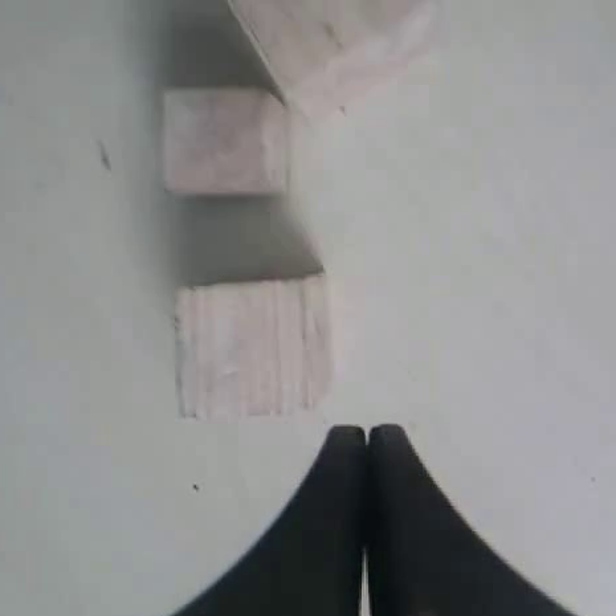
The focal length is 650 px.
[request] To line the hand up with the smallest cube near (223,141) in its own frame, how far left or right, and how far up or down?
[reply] The gripper should go 5.0 centimeters to the left and 4.0 centimeters up.
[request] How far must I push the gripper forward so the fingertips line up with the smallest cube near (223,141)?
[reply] Something like 14.4 centimeters.
